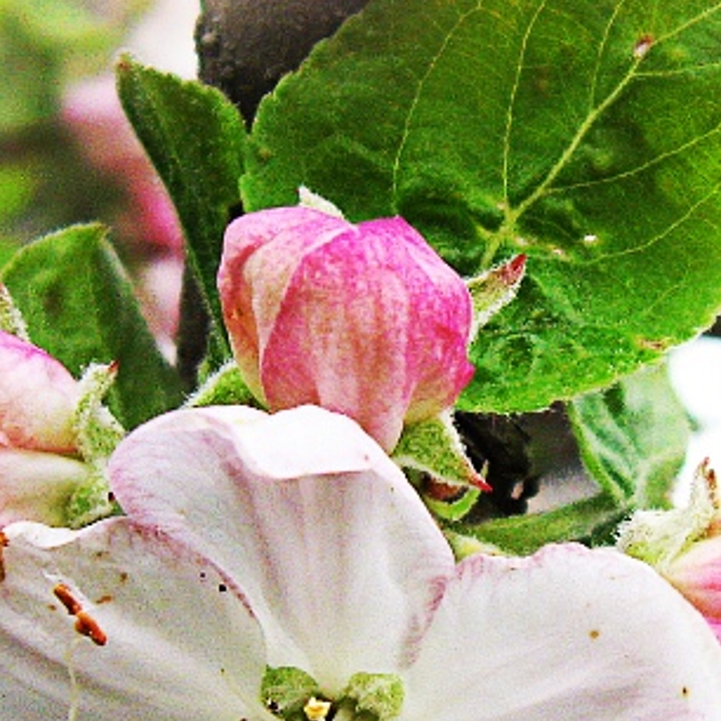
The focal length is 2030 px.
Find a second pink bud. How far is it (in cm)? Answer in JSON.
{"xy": [345, 316], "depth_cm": 9.4}
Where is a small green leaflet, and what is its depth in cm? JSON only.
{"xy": [564, 126], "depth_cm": 10.7}
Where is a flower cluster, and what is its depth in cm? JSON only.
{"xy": [331, 705], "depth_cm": 10.6}
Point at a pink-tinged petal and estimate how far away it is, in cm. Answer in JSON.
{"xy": [57, 663], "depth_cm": 9.9}
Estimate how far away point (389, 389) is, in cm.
9.7
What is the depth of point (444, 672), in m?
0.10
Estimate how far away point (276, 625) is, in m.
0.10
